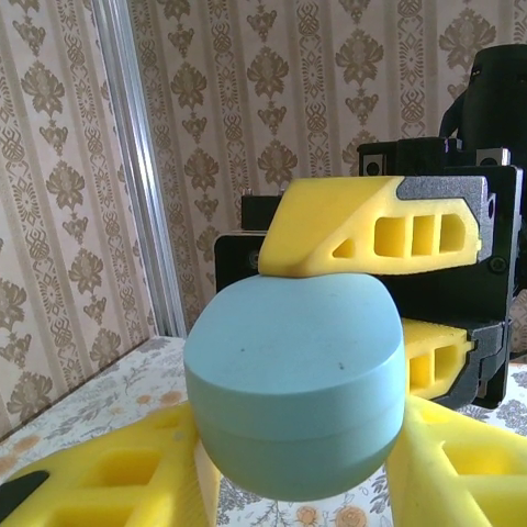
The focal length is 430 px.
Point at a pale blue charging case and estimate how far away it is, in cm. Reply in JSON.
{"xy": [294, 361], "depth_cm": 6.7}
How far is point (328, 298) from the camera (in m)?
0.086
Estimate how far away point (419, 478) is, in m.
0.063
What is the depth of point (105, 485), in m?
0.066
